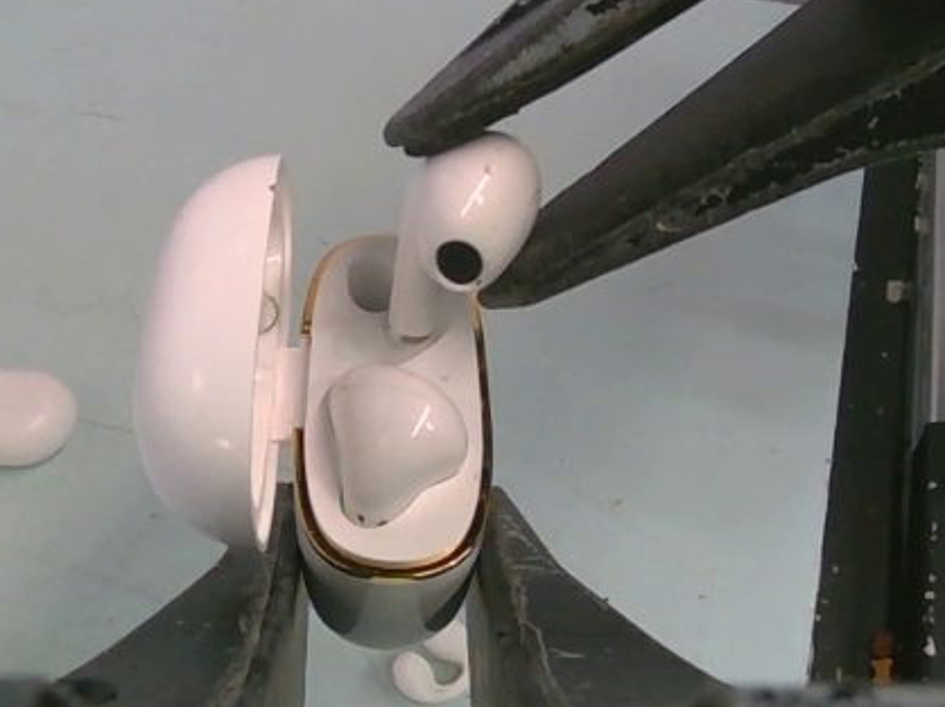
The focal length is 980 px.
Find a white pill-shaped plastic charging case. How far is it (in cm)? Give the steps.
Location: (231, 385)
Opposite edges: (157, 278), (485, 524)
Span in the image = sqrt((485 - 157)**2 + (524 - 278)**2) = 410 px
Actual span ~ 4.5 cm
Distance = focal length * actual span / span in the image = 980 * 4.5 / 410 = 10.8 cm
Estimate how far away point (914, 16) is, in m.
0.099
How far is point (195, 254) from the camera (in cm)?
10.7
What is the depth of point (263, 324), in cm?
11.0
